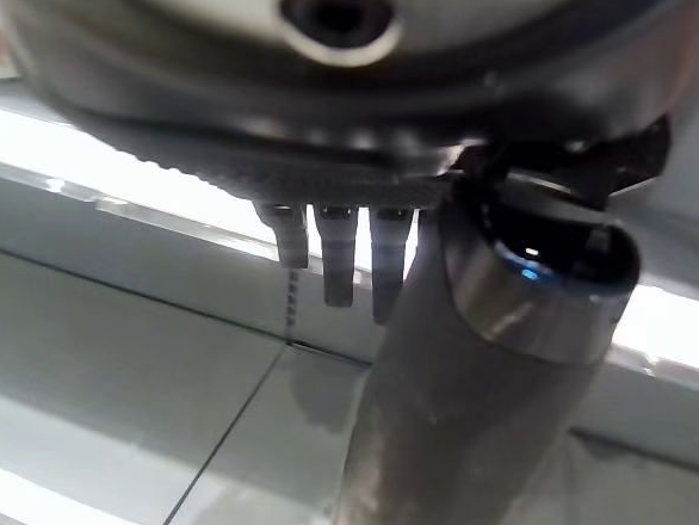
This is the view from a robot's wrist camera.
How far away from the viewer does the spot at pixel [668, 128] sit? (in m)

0.057 m

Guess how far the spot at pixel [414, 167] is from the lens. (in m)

0.058 m

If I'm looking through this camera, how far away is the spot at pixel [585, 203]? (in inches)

2.0 in

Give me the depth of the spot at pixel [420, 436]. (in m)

0.063 m

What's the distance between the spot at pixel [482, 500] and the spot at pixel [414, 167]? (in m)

0.061 m

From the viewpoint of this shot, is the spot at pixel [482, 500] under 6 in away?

yes

